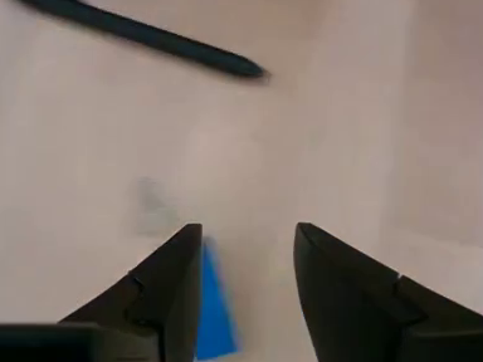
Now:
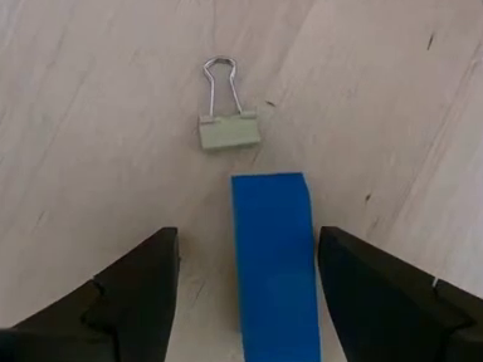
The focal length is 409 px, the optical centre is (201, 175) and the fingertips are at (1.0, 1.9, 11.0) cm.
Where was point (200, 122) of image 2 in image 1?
[142, 215]
